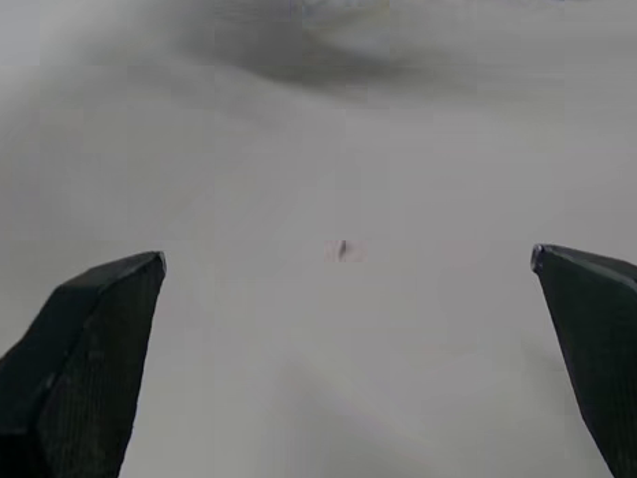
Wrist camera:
Q1. how far is it point (607, 398) to point (259, 70)
(Unit: centimetres) Round it. Just the number.
A1. 24

Q2. how far away is point (449, 43) from the camera in this shot
(Unit: centimetres) Round it. Just the number.
A2. 26

Q3. Depth-wise, point (607, 398) or point (170, 107): which comes first?
A3. point (607, 398)

Q4. the depth at point (197, 83)? (Unit: centimetres) Round it. Just the number.
A4. 28

Q5. How far is point (354, 3) to point (197, 83)? (Unit: centimetres) Round it. Just the number.
A5. 10

